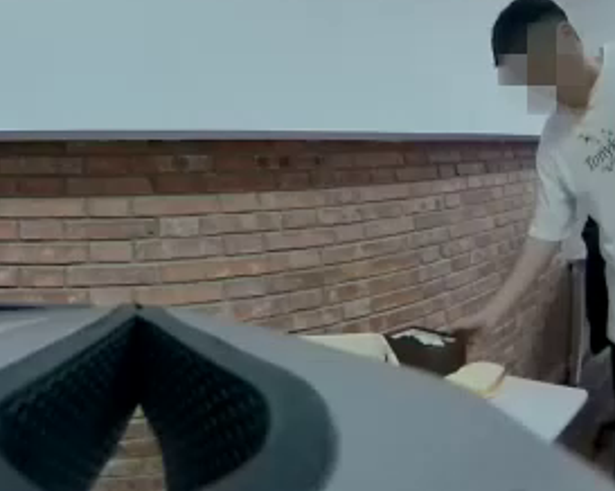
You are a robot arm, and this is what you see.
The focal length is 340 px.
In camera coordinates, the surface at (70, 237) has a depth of 27 inches.
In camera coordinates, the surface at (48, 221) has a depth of 26 inches.
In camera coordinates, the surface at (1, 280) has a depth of 24 inches.
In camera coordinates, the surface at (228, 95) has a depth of 30 inches.
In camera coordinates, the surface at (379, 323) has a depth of 47 inches.
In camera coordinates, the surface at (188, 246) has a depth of 34 inches.
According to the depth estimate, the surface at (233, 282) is 37 inches from the camera.
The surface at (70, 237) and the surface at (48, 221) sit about 3 inches from each other.
